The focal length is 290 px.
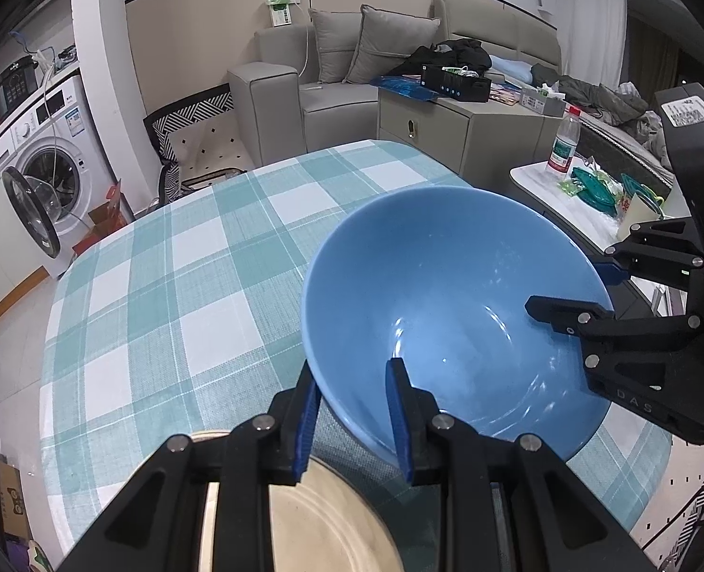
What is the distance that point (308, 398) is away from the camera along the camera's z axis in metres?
0.093

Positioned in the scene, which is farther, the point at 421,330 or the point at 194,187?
the point at 194,187

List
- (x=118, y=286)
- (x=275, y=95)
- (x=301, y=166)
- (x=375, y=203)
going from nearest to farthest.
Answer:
(x=375, y=203)
(x=118, y=286)
(x=301, y=166)
(x=275, y=95)

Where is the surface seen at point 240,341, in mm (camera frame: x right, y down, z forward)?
(-100, 50, 245)

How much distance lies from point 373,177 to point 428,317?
0.938 feet

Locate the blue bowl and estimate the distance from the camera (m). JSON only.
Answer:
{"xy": [453, 308], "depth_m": 0.196}

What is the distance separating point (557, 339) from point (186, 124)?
185.4 cm

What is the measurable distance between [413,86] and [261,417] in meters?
0.906

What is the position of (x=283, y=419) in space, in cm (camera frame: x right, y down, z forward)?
(-2.1, 4.1, 8.1)

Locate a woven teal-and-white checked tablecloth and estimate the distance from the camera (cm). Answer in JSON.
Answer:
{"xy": [169, 285], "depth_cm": 29.1}

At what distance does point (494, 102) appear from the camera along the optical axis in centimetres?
65.7

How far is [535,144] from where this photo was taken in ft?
2.350

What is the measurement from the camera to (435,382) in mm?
180

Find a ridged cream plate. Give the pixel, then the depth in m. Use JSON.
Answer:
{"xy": [320, 536], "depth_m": 0.133}

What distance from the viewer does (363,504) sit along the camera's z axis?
13.1cm

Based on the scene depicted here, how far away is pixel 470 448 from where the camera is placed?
6.3cm

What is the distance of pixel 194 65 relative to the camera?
1.071 metres

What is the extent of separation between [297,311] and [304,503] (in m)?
0.167

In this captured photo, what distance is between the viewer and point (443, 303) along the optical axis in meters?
0.198

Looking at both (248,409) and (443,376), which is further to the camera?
(248,409)
